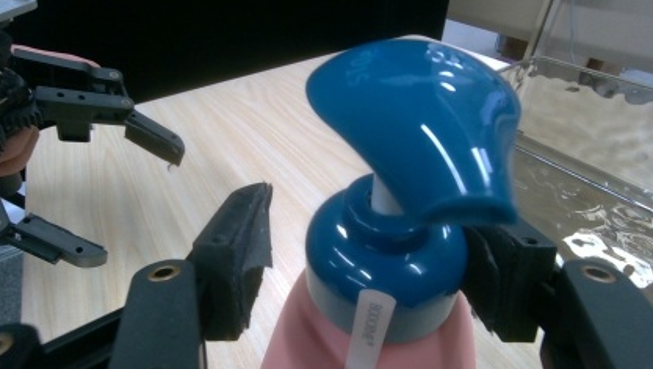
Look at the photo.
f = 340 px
What's the front-to-back distance from the blue collar at (378,261) to the bin at (589,161), relative to the camera?
(a) 0.130 m
(b) 0.041 m
(c) 0.073 m
(d) 0.231 m
Answer: (d)
Compute the depth of the surface at (155,183) in camera coordinates.
(a) 0.303 m
(b) 0.071 m
(c) 0.147 m
(d) 0.625 m
Answer: (a)
the surface at (57,107) vs the surface at (440,271), which is further away
(a) the surface at (440,271)
(b) the surface at (57,107)
Answer: (b)
Relative to the camera, is the surface at (531,107) farther off than the surface at (177,205)?
(a) No
(b) Yes
Answer: (b)
How far away does the surface at (436,17) sit from the point where this was shot?
(a) 1.313 m
(b) 2.853 m
Answer: (a)
